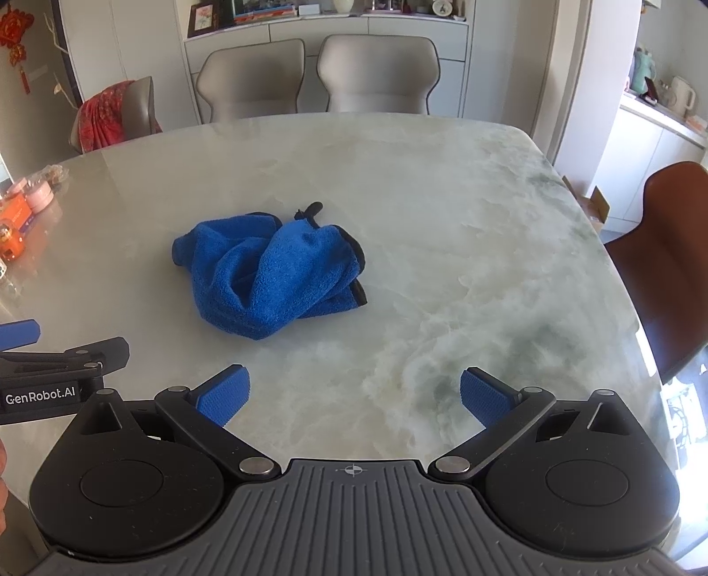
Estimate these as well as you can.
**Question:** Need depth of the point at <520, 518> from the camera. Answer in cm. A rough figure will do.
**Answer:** 4 centimetres

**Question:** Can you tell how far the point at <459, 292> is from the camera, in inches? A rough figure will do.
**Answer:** 14 inches

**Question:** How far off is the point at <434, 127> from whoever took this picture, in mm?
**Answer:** 652 millimetres

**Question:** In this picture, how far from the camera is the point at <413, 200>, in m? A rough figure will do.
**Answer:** 0.47 metres

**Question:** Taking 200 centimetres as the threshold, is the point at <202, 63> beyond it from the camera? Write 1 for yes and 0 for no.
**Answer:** 0

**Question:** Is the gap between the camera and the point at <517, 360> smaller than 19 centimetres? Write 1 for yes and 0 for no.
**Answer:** 0

